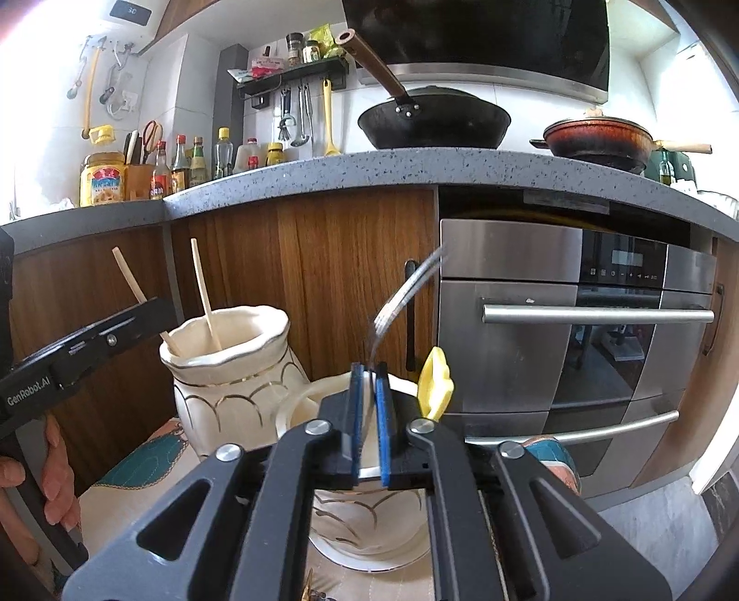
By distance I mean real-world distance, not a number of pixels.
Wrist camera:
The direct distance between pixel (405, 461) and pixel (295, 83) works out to 1.088 meters.
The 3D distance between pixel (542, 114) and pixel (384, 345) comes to 0.929 meters.
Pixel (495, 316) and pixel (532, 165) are 0.184 meters apart.
